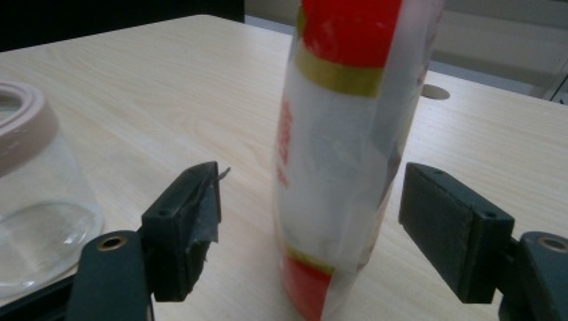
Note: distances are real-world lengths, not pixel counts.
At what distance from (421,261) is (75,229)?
20.6 centimetres

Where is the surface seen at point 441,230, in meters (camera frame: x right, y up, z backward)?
(0.042, -0.019, -0.078)

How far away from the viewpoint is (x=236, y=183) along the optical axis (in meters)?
0.23

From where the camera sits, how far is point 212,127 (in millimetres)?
302

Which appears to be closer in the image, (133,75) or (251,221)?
(251,221)

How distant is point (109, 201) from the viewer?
21.6 cm

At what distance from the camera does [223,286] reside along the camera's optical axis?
163 millimetres

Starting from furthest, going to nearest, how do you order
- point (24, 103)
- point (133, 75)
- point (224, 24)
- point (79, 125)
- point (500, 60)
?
point (500, 60) → point (224, 24) → point (133, 75) → point (79, 125) → point (24, 103)

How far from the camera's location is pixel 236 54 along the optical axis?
1.565 feet

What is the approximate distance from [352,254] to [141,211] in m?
0.16

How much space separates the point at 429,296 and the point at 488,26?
127.6cm

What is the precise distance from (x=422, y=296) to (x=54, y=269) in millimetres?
207

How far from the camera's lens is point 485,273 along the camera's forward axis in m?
0.07

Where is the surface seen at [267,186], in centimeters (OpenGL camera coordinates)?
(-1.3, -2.1, -23.3)

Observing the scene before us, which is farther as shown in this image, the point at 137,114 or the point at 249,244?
the point at 137,114

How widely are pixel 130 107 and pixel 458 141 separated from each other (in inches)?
14.10

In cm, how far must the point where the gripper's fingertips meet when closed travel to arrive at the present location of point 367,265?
9.2

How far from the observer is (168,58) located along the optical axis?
0.45 metres

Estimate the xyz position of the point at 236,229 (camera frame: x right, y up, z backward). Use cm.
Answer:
(-3.2, -4.7, -19.6)

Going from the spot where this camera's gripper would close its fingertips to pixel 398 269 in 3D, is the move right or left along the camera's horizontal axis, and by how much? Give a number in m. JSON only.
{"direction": "right", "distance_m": 0.059}

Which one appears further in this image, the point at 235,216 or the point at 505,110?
the point at 505,110

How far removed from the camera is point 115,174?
241mm

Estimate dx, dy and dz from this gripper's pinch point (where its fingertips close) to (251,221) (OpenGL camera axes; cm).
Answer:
(-3.1, -3.6, -9.0)

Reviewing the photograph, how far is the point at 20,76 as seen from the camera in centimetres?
38.3

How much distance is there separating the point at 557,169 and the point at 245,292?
0.29m

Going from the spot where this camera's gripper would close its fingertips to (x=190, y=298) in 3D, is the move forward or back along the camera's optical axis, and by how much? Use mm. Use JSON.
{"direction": "forward", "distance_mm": 46}

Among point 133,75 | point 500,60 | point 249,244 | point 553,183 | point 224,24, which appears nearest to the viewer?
point 249,244
